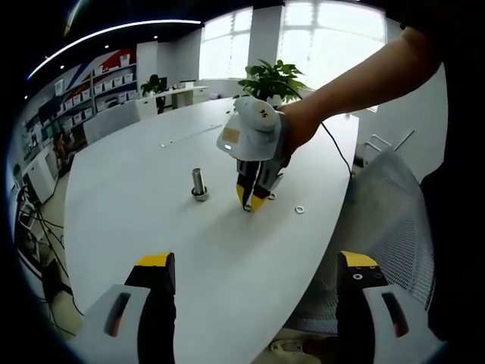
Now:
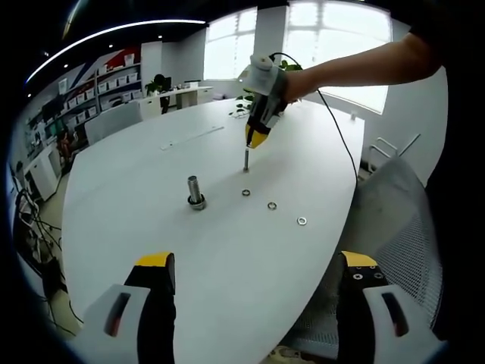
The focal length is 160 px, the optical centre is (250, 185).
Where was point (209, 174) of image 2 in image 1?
[210, 167]
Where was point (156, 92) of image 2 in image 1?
[152, 92]
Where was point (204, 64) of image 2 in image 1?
[199, 64]
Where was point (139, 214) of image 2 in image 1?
[143, 208]
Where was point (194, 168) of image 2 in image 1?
[194, 163]
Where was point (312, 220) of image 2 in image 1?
[309, 208]
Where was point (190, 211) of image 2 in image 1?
[193, 203]
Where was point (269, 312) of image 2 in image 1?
[273, 295]
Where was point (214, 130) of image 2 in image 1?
[212, 128]
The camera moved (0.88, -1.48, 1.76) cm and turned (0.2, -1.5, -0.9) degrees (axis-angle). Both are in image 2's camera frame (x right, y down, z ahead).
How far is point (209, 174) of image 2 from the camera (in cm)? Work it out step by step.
Match in image 1: (210, 167)
Lens distortion: small
Without the rotation = (210, 167) rotated by (-0.2, 1.5, 0.9) degrees = (215, 167)
Shift in y = 167 - 174 = -7 px, too small to triangulate
Depth ≈ 39.1 cm
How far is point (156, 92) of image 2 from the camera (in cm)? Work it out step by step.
Match in image 1: (152, 92)
Lens distortion: too large to triangulate
Depth ≈ 202.6 cm
